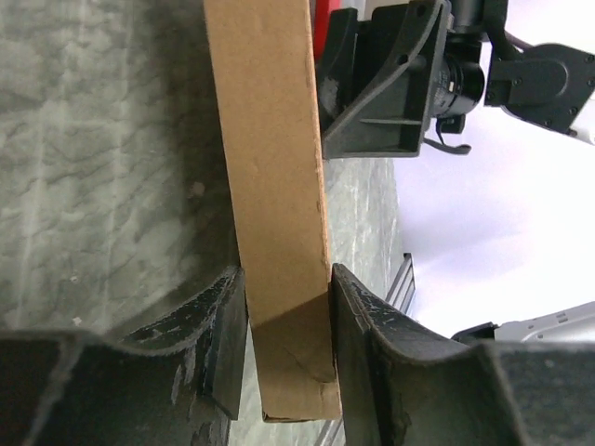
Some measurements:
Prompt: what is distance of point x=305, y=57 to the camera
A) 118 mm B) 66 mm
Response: A

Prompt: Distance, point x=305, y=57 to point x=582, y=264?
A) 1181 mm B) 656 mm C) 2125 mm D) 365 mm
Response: B

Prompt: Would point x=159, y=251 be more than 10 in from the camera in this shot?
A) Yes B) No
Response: B

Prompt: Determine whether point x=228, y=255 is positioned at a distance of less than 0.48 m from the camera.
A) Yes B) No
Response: A

